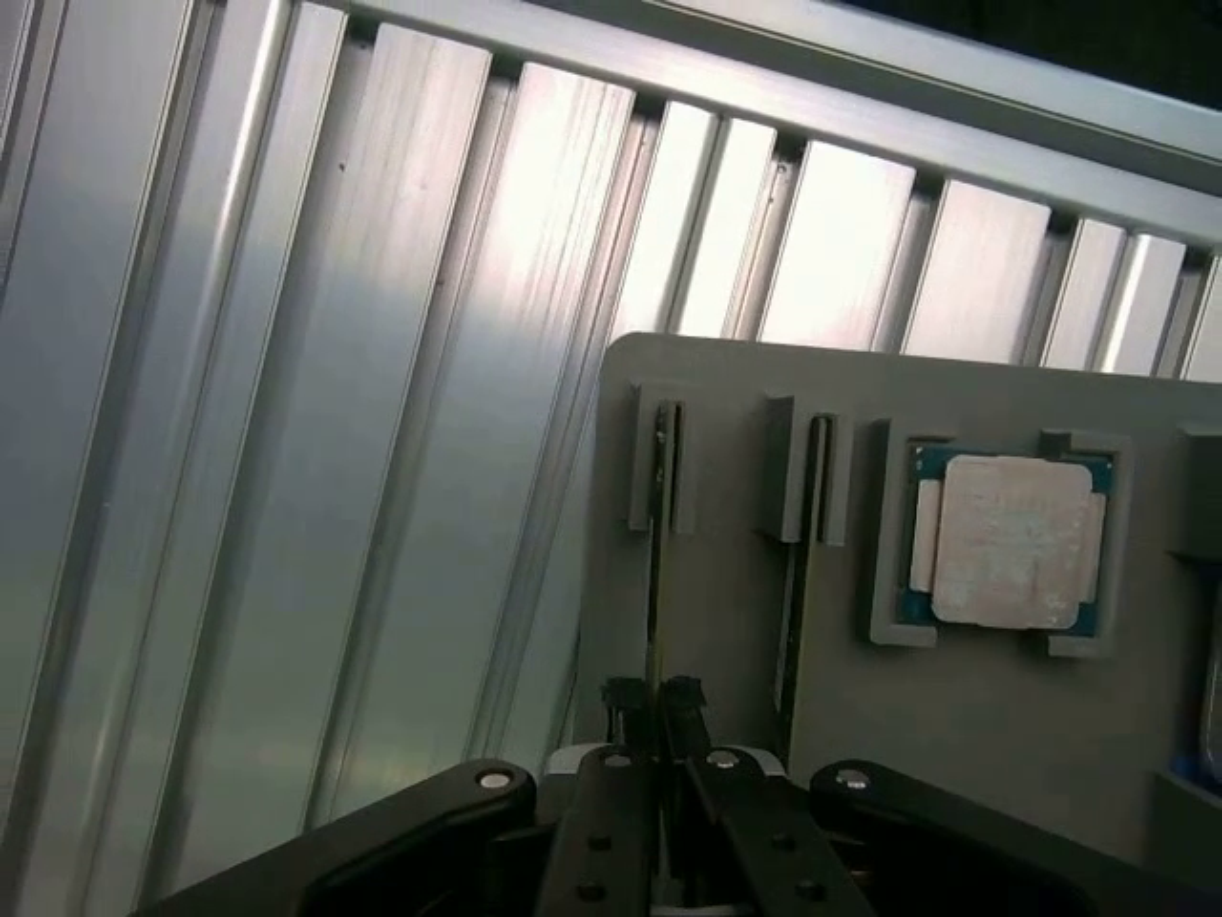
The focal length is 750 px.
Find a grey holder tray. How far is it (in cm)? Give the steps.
Location: (1058, 730)
Endpoints: (587, 568), (1209, 625)
Size in pixels = √((1209 - 587)² + (625 - 568)²) = 625 px
Real size ≈ 17.3 cm
Distance from the camera = focal length × real size / size in pixels = 750 × 17.3 / 625 = 20.8 cm
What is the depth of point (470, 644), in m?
0.208
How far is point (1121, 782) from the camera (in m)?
0.207
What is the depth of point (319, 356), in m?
0.204
